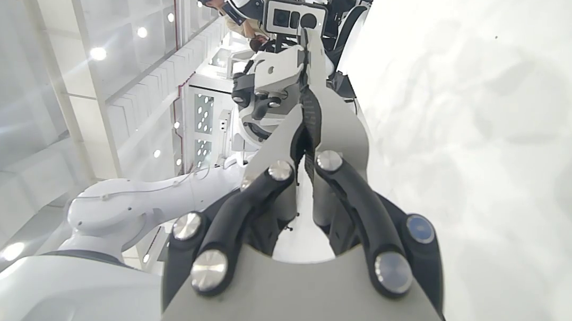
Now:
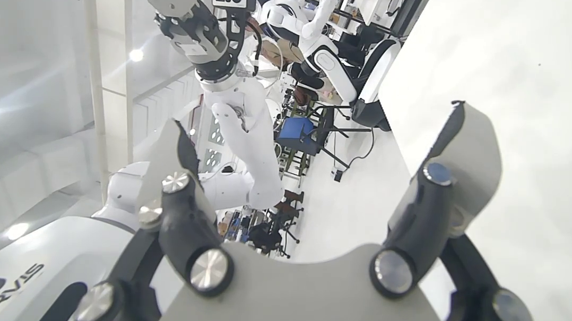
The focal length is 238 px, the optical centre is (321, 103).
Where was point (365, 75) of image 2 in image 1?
[340, 46]
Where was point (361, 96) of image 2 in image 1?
[338, 68]
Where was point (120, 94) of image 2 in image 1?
[90, 97]
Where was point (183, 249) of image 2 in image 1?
on the gripper
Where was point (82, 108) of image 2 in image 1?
[51, 118]
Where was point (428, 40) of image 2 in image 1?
[391, 13]
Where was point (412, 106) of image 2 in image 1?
[380, 86]
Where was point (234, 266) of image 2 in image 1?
on the gripper
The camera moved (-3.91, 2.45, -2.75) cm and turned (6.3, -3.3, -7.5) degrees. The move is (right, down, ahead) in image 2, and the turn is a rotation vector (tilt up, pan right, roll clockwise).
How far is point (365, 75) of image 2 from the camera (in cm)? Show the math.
In image 1: (340, 46)
Lens distortion: small
Without the rotation = (340, 46) rotated by (-6.3, 3.3, 7.5) degrees = (359, 76)
Disparity in x = 359 − 365 = -6 px, too small to triangulate
Depth ≈ 164.3 cm
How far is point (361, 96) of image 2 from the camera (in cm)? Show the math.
In image 1: (338, 68)
Lens distortion: small
Without the rotation = (338, 68) rotated by (-6.3, 3.3, 7.5) degrees = (354, 98)
Disparity in x = 354 − 361 = -7 px, too small to triangulate
Depth ≈ 162.4 cm
